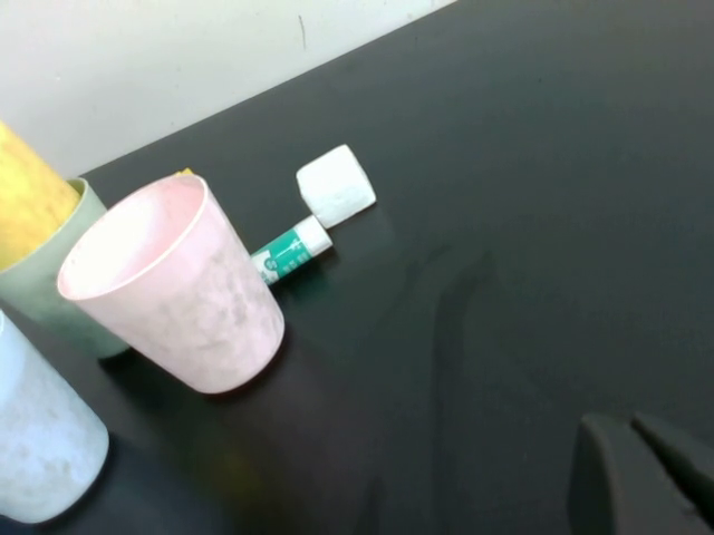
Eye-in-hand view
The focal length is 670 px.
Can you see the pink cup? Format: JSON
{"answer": true}
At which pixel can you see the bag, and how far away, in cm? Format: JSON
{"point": null, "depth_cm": null}
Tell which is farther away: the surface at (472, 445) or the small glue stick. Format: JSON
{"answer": "small glue stick"}
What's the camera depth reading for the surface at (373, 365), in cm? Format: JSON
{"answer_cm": 26.3}
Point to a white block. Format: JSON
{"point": [335, 184]}
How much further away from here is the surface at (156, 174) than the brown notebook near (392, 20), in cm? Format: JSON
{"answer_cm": null}
